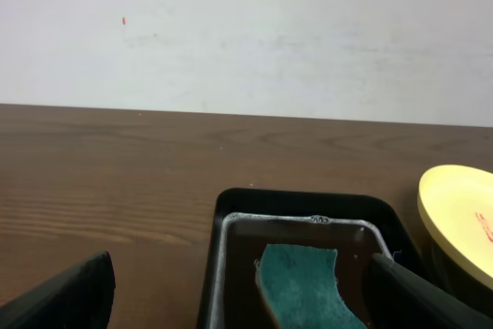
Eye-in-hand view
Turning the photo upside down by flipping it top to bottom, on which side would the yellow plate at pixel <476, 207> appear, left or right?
right

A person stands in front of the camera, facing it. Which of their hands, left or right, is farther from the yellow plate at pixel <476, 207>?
right

